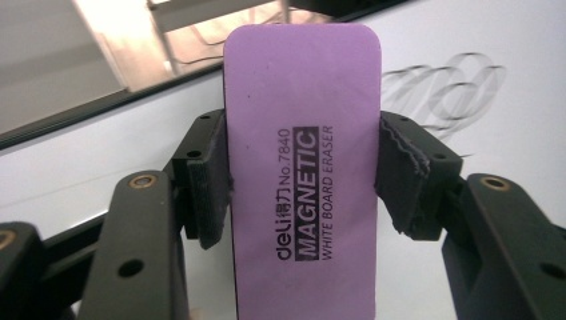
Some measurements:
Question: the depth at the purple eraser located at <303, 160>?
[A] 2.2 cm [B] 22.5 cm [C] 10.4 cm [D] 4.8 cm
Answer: C

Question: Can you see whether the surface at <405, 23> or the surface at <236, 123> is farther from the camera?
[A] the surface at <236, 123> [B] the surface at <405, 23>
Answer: B

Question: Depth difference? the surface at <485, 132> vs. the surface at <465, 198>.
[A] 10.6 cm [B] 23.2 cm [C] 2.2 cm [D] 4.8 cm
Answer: A

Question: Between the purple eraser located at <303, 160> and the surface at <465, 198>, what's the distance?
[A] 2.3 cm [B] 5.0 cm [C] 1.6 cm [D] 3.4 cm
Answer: B

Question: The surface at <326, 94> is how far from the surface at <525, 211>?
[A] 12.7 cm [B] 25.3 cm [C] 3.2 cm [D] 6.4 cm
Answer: D

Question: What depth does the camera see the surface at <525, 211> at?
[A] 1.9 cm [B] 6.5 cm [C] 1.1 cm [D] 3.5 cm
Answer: B

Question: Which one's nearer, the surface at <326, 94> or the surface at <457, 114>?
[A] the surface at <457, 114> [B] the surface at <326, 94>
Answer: B

